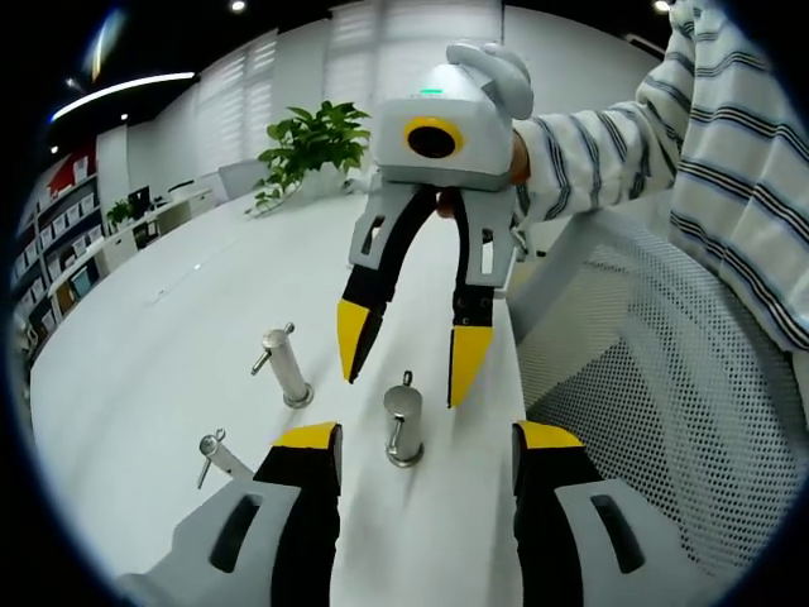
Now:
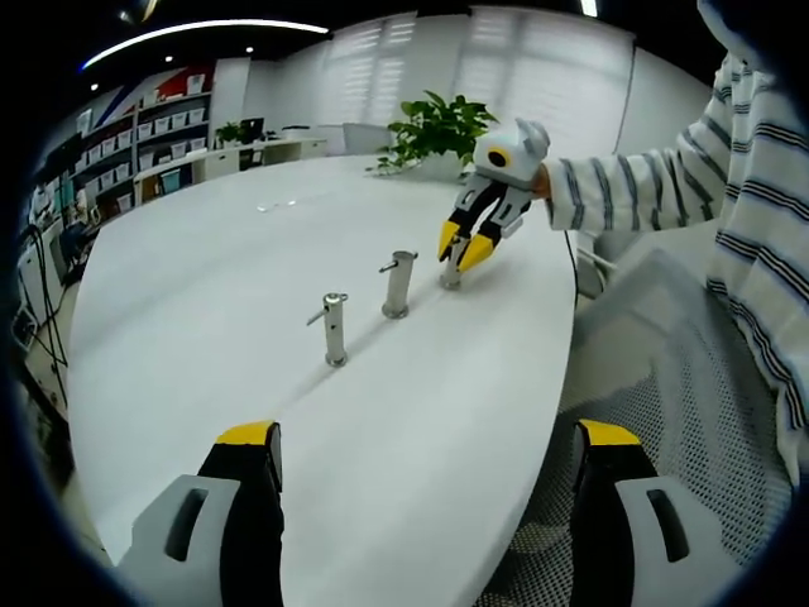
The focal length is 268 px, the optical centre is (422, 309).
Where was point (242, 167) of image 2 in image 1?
[139, 246]
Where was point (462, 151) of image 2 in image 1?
[338, 159]
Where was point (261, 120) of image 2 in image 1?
[146, 189]
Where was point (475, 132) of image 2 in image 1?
[349, 134]
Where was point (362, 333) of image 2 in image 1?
[272, 440]
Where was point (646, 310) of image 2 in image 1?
[594, 276]
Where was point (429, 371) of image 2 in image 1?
[362, 463]
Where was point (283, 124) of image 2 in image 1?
[168, 186]
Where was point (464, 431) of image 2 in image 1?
[431, 523]
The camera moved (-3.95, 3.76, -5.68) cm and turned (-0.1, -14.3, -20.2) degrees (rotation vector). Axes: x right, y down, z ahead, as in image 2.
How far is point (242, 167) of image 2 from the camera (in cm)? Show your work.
Same point in image 1: (139, 246)
Lens distortion: too large to triangulate
Depth by eye ≈ 272.3 cm
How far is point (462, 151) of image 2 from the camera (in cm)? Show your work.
Same point in image 1: (338, 159)
Lens distortion: too large to triangulate
Depth by eye ≈ 83.3 cm
